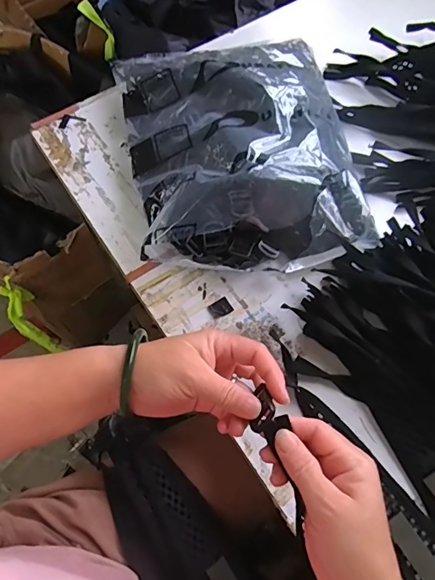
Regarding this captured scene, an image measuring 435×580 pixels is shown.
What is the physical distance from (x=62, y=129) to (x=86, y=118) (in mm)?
35

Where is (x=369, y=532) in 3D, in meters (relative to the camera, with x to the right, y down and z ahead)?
(0.098, 0.156, 0.276)

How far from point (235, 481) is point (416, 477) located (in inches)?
7.10

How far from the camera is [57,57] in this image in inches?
37.70

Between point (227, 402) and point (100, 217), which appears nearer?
point (227, 402)

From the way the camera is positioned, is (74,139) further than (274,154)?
Yes

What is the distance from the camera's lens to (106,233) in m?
0.51

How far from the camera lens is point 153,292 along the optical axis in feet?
1.59

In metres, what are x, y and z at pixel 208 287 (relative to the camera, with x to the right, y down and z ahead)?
(-0.010, -0.002, 0.487)

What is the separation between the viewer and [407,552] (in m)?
0.39

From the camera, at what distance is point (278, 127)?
47.6 centimetres

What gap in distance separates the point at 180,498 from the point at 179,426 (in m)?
0.07

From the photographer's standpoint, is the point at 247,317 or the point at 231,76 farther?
the point at 231,76

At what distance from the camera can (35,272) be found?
77.7 centimetres

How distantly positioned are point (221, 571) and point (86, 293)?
0.66 metres

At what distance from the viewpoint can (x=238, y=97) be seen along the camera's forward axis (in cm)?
52.5

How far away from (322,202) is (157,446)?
32.0 centimetres

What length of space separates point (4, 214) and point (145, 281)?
25.87 inches

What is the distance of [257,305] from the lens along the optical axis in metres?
0.48

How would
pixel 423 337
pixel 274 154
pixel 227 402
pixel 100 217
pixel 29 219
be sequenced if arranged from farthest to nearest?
1. pixel 29 219
2. pixel 100 217
3. pixel 274 154
4. pixel 423 337
5. pixel 227 402

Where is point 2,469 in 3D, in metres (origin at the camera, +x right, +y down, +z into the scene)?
(-0.535, 0.446, 1.069)

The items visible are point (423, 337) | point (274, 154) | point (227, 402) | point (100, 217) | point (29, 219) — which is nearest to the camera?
point (227, 402)

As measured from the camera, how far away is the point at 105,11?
85.5 cm
